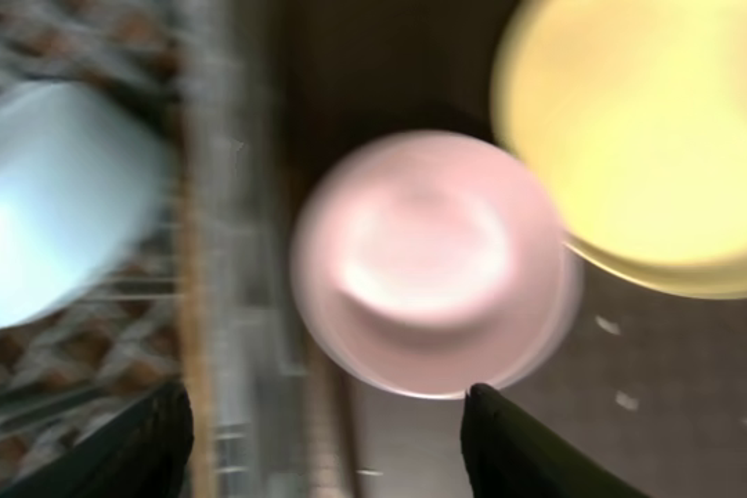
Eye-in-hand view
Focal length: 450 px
1. What offset, measured in the gripper's frame, separates the fingertips from the yellow plate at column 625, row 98? Measure in inches.
Right: 6.4 inches, then up: 1.6 inches, then forward: 7.0 inches
